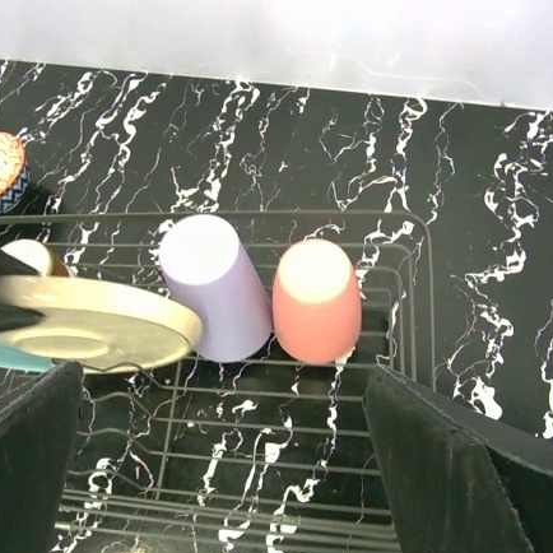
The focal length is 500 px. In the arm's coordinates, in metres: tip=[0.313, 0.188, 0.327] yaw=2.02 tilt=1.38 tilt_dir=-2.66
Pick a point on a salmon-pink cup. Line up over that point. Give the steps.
Salmon-pink cup: pixel (316, 302)
Where the gripper would land: (293, 510)
Gap right in the picture ~ 0.035 m
Gap up in the picture ~ 0.123 m
Picture right, in the arm's axes = (cos(yaw), sin(yaw)) = (cos(2.02), sin(2.02)) = (-0.434, 0.901)
Picture up, in the arm's axes = (-sin(yaw), cos(yaw)) = (-0.901, -0.434)
Move = gap right * picture right + gap up * picture up = 0.035 * (-0.434, 0.901) + 0.123 * (-0.901, -0.434) = (-0.126, -0.022) m
New position = tip + move = (0.313, 0.188) + (-0.126, -0.022) = (0.187, 0.166) m
Distance to move = sqrt((-0.126)**2 + (-0.022)**2) = 0.128 m
Lined up to begin with (within 0.02 m)? 0.128 >= 0.02, so no
